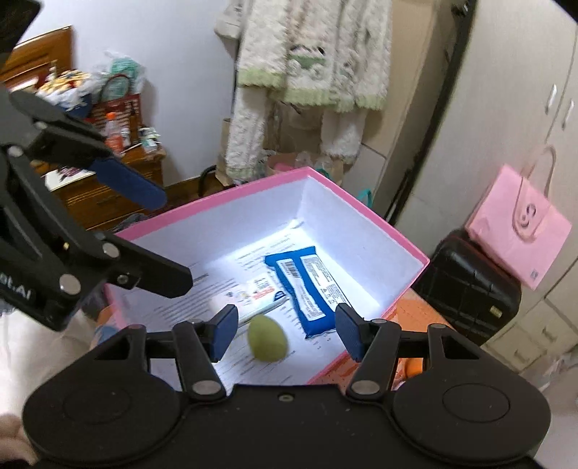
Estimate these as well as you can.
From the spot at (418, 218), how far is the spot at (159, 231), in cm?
96 cm.
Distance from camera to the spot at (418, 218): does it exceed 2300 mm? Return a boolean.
False
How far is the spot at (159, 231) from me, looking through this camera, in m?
0.26 m.
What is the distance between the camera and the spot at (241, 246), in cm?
38 cm.
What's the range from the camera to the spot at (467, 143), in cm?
70 cm.
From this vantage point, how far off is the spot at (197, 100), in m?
1.16 m.
